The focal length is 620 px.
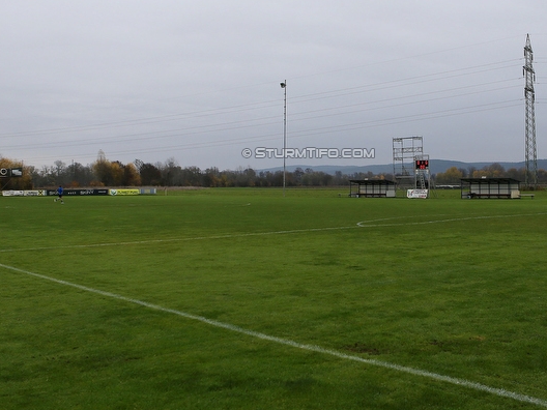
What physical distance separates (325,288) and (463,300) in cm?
194

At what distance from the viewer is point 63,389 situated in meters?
4.81

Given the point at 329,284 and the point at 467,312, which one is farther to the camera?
the point at 329,284

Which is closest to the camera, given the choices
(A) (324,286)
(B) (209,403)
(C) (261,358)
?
(B) (209,403)

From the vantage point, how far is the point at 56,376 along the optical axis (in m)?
5.15

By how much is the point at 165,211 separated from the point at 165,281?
22.1 meters

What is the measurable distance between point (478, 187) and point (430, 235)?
36.0 metres

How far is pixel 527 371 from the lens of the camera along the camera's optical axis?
4.91 metres

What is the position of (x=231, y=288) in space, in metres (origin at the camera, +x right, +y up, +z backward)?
(-0.58, -1.17, -8.96)

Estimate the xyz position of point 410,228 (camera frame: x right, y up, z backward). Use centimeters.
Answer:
(421, -71, -1891)

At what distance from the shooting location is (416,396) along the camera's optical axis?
4.45 meters

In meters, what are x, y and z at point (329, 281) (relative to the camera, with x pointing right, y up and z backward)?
(0.85, -1.13, -9.34)

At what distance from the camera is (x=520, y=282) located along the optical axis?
8.91m

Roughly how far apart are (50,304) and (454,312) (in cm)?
497

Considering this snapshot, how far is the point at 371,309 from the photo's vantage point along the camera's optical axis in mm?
7353

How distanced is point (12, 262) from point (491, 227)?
1327cm

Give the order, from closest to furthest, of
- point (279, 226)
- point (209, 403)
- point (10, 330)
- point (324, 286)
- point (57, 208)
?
point (209, 403)
point (10, 330)
point (324, 286)
point (279, 226)
point (57, 208)

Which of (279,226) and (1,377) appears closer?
(1,377)

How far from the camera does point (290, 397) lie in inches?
177

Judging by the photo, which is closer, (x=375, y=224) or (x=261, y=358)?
(x=261, y=358)

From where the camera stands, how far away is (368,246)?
546 inches

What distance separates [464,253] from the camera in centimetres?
1238

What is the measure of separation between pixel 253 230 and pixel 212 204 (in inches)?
846
